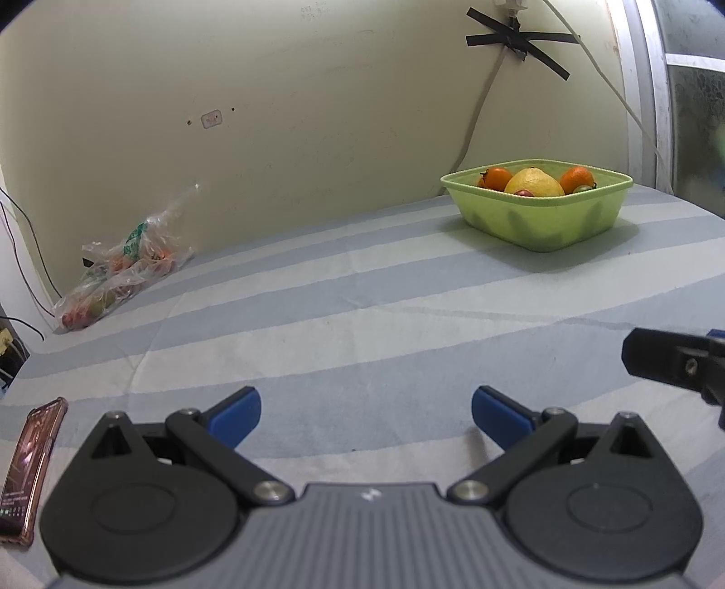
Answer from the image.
Operator: Work out how far the spot at x=99, y=356 is from the camera's viewpoint.
Robot: about 12in
Operator: Do you think the spot at x=187, y=200 or the spot at x=399, y=66 is closer to the camera?
Robot: the spot at x=399, y=66
Operator: between the spot at x=292, y=456 and the spot at x=297, y=97 which is further from camera
Robot: the spot at x=297, y=97
Operator: Please tell me the depth of the spot at x=322, y=248 as seen from the camera.
Robot: about 15in
Operator: What's the camera's distance to the spot at x=425, y=119?
Robot: about 18in
Operator: Between the spot at x=399, y=66 and the spot at x=99, y=356, how far is it?
Robot: about 22in
